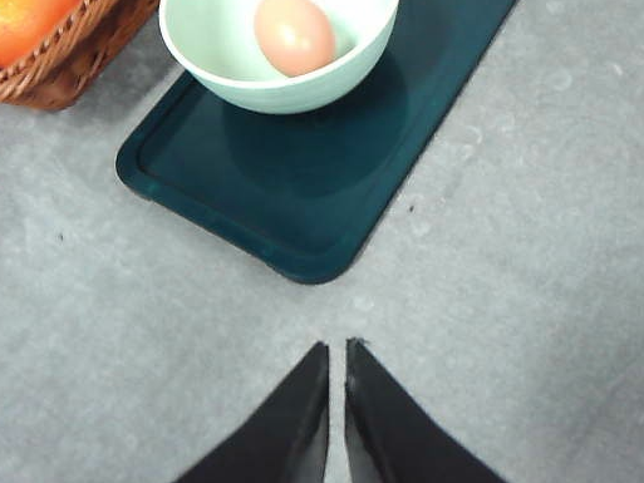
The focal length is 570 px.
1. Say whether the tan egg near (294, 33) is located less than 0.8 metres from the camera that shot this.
yes
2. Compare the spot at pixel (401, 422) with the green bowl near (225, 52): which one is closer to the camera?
Should be the spot at pixel (401, 422).
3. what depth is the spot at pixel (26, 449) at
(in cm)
Approximately 29.1 centimetres.
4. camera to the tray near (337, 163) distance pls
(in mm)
Roughly 322 millimetres.
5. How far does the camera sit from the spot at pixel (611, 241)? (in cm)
Its depth is about 28.1 centimetres.
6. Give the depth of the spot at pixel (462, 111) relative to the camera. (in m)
Depth: 0.326 metres.
